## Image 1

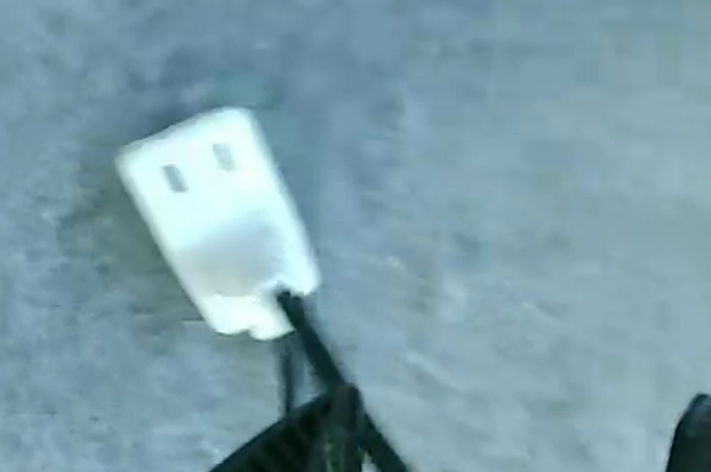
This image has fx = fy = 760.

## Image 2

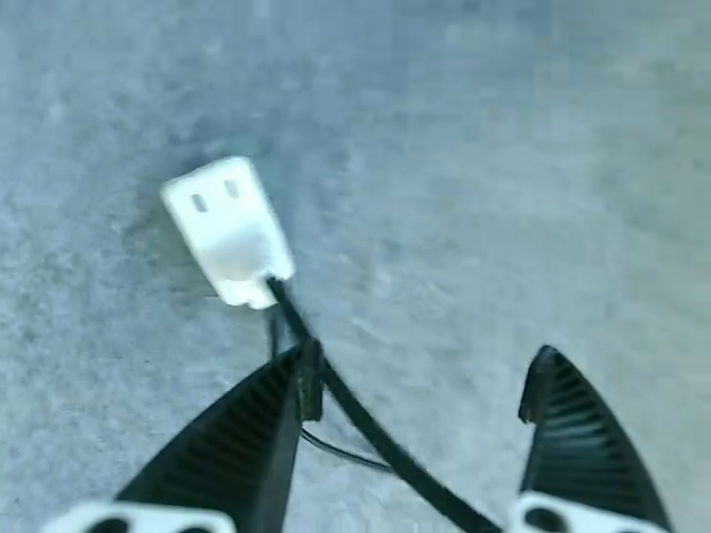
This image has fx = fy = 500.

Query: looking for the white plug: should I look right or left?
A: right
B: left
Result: B: left
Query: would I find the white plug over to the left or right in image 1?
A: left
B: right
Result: A: left
